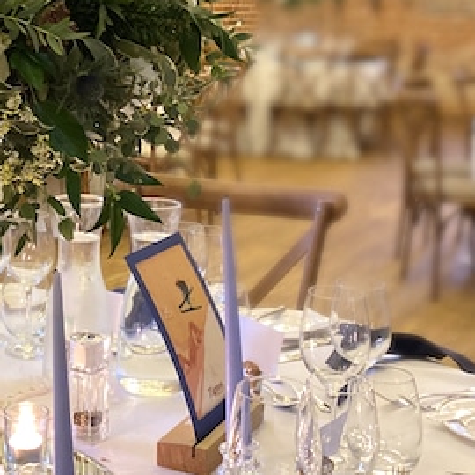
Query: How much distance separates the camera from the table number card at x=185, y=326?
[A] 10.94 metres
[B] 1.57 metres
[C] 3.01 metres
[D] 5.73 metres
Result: [B]
